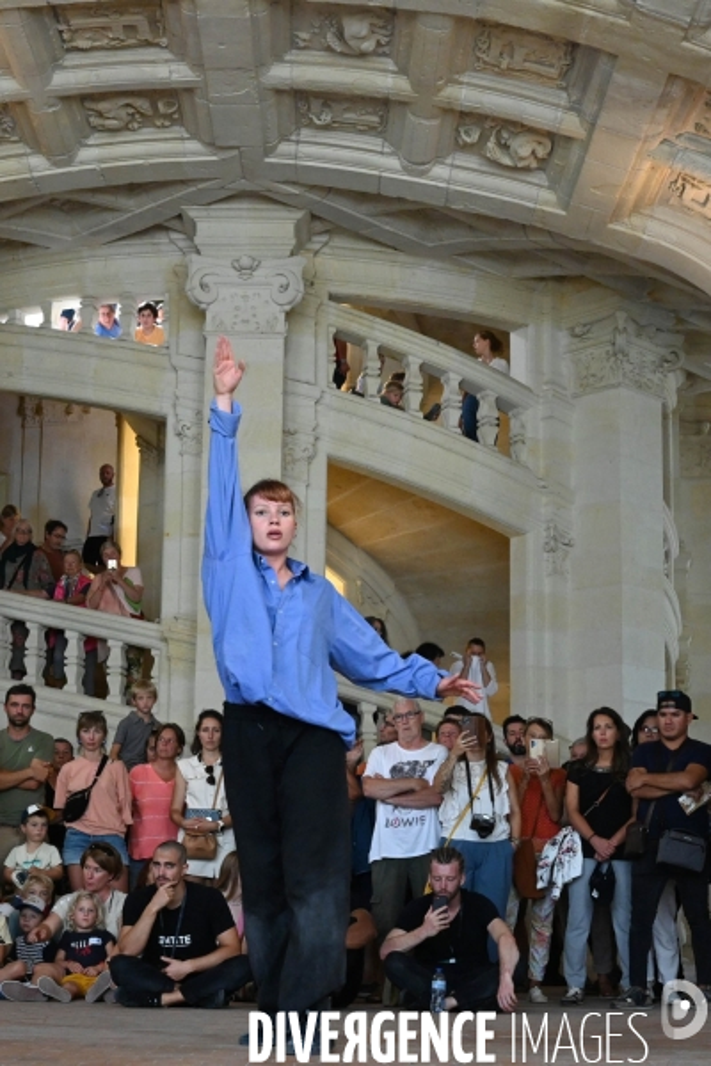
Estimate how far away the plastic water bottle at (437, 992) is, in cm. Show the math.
Edges: (440, 966), (437, 1013)
Real span ~ 20.9 cm
Apparent span = sqrt((440 - 437)**2 + (1013 - 966)**2) = 47 px
Focal length ~ 1860 px
Depth = focal length * real span / apparent span = 1860 * 20.9 / 47 = 827.1 cm
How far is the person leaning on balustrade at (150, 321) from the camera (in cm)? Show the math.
Edges: (149, 302), (149, 345)
Real span ~ 36.9 cm
Apparent span = 345 - 302 = 43 px
Depth = focal length * real span / apparent span = 1860 * 36.9 / 43 = 1596.1 cm
